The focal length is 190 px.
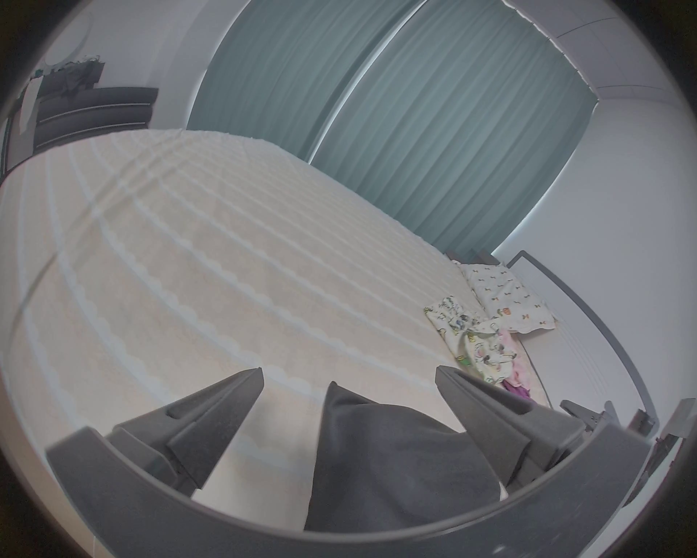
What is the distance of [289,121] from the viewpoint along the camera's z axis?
48.05 inches

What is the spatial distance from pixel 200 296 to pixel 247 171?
0.501 metres

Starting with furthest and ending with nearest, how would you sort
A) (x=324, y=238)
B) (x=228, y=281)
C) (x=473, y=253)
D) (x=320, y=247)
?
(x=473, y=253) > (x=324, y=238) > (x=320, y=247) > (x=228, y=281)

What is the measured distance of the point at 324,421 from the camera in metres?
0.157

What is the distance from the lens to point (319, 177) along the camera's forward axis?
0.952m

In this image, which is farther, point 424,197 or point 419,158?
point 424,197

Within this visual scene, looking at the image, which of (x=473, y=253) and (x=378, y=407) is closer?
(x=378, y=407)

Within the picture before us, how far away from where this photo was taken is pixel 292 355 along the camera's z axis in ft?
0.670

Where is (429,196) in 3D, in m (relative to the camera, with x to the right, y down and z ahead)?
(0.662, -0.665, 1.365)

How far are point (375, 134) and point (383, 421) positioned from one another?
1621mm

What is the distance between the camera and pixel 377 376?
243mm

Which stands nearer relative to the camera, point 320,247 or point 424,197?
point 320,247

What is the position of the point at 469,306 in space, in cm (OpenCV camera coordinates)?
(55.8, 12.2, 75.7)

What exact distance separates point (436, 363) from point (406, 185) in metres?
1.401

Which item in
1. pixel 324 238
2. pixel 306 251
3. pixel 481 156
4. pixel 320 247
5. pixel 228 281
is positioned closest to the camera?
pixel 228 281

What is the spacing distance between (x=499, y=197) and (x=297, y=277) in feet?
5.828

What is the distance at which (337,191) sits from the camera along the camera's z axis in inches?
35.43

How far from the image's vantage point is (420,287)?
559 mm

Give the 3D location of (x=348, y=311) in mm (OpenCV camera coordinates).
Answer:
(2, 53, 309)

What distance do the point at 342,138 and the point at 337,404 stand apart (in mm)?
1625

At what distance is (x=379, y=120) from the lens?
3.715 ft

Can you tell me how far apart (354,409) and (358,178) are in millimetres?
1547

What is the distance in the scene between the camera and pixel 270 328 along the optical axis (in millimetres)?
212
